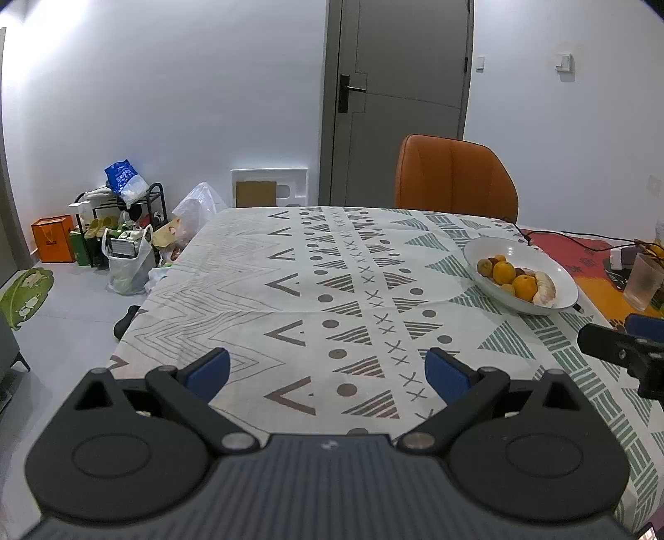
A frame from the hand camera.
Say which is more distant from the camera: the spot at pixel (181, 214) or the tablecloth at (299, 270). The spot at pixel (181, 214)
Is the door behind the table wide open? No, the grey door behind the table is closed.
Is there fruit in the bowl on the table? Yes, the white bowl has several pieces of fruit in it.
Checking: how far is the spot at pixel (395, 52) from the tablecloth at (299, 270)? Approx. 166.5 centimeters
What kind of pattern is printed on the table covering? It has a geometric print with striped triangles, dots, small crosses and zigzag lines.
